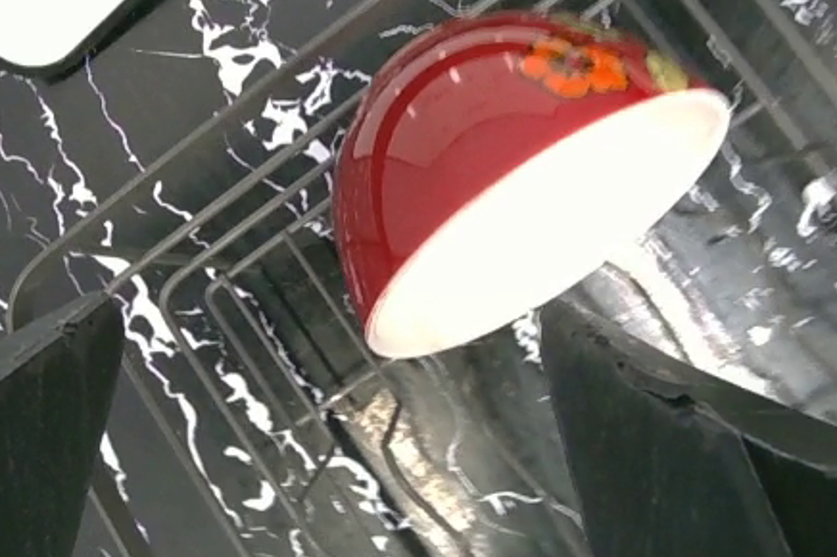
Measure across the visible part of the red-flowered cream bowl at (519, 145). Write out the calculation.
Physical size ≈ 9.5 cm
Opposite edges: (342, 263), (658, 52)
Size in the image = √((658 − 342)² + (263 − 52)²) = 380 px
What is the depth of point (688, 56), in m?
0.281
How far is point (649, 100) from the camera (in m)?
0.165
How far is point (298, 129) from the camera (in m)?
0.311
